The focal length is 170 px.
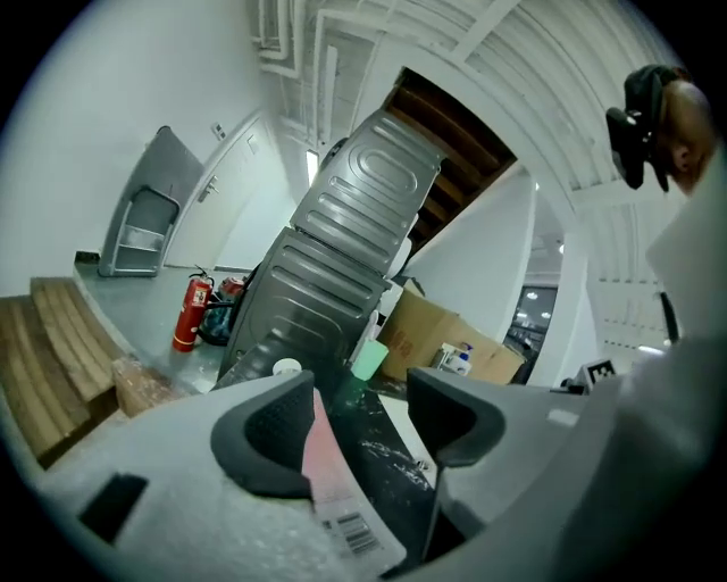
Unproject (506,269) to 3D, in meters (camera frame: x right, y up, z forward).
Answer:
(1.016, 0.117, 1.015)

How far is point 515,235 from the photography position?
3.406ft

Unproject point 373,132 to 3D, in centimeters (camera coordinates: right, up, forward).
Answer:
(4.8, 77.3, 68.7)

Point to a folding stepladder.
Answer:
(138, 224)

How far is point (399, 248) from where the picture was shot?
755mm

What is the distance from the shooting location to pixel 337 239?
686 millimetres

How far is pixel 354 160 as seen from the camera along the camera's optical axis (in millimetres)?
679

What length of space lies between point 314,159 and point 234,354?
279.5 centimetres

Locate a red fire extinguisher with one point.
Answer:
(185, 314)

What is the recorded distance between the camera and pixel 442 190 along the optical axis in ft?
5.084

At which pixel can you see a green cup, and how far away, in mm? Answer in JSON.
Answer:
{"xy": [368, 359], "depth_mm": 396}

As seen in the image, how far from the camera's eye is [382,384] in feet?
1.337

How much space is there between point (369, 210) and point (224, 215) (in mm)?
2407

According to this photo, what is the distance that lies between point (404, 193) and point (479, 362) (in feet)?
2.627

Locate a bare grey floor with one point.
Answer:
(131, 297)

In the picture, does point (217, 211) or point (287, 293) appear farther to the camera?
point (217, 211)

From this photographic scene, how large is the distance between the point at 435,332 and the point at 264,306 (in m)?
0.680

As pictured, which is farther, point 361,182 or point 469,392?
point 361,182

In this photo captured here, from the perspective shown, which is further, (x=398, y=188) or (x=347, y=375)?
(x=398, y=188)

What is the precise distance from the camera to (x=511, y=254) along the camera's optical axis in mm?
1016

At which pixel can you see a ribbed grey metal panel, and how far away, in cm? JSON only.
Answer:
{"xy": [341, 244], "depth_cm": 69.1}

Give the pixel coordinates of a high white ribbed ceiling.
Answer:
[511,47]

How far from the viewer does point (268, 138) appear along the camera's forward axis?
1760mm
